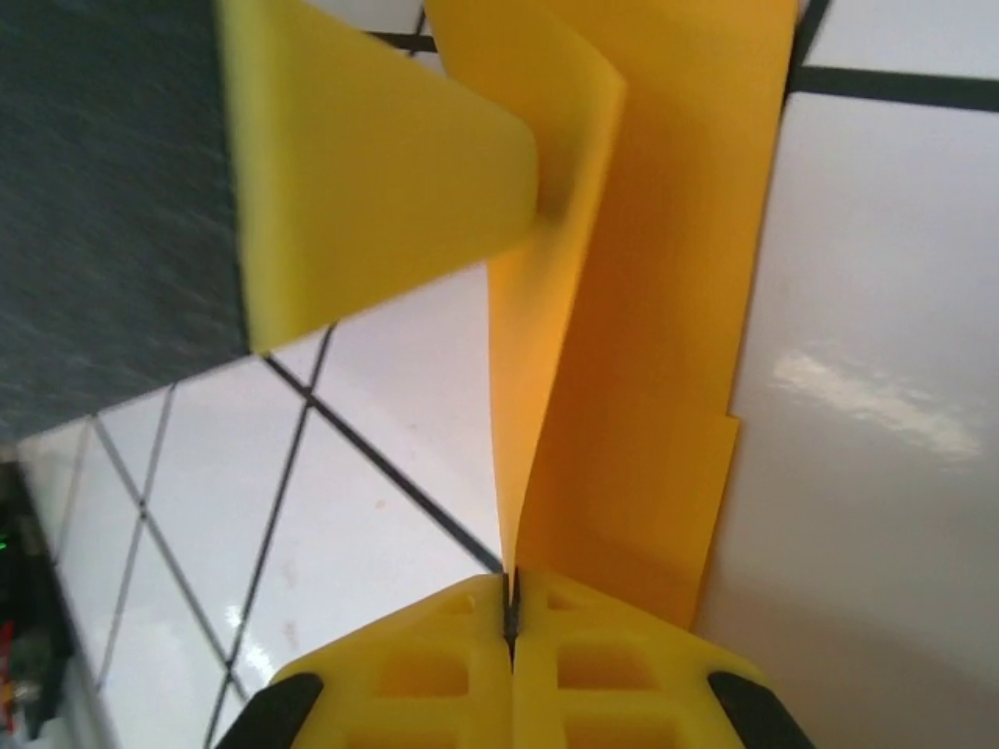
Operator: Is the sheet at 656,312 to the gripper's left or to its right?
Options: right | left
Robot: right
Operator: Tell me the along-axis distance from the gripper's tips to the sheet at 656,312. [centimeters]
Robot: 3.0 cm
